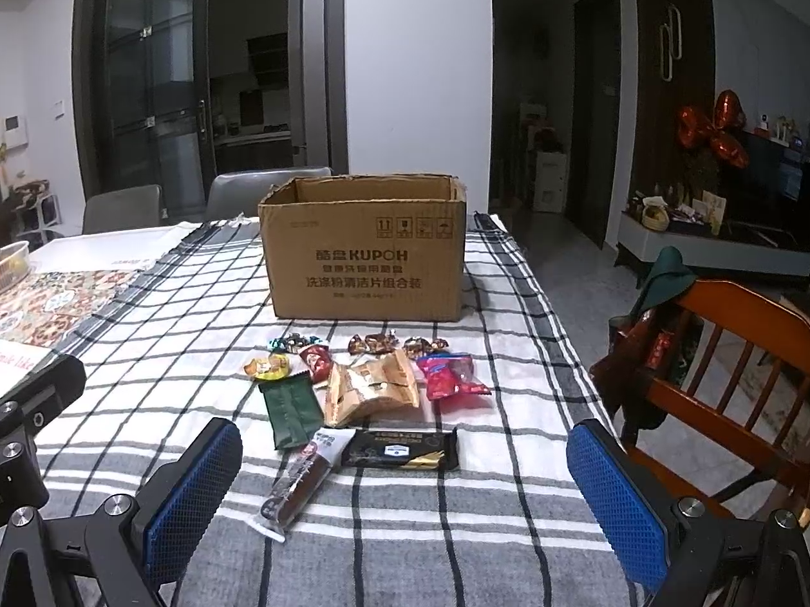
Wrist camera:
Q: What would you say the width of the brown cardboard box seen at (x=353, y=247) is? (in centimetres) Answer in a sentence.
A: The estimated width of the brown cardboard box seen at (x=353, y=247) is 22.9 cm.
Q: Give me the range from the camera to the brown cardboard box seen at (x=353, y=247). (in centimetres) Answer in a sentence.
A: Looking through the camera, the brown cardboard box seen at (x=353, y=247) is about 43.7 cm away.
